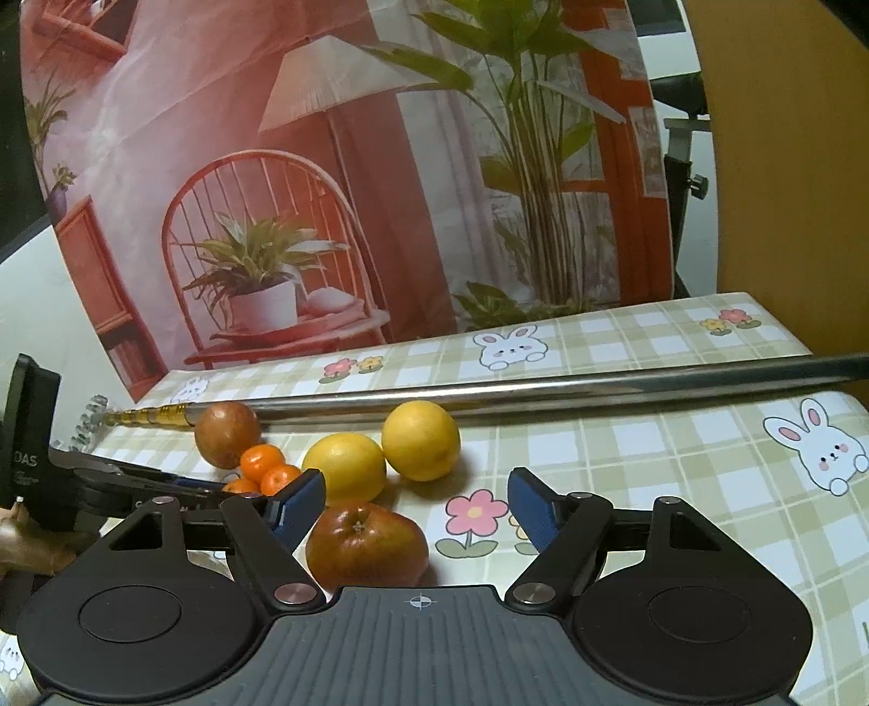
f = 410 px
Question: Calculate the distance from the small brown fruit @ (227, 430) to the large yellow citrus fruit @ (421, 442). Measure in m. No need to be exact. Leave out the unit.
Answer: 0.19

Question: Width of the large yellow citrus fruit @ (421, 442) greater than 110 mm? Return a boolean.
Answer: false

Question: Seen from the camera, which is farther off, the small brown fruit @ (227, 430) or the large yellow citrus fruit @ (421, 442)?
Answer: small brown fruit

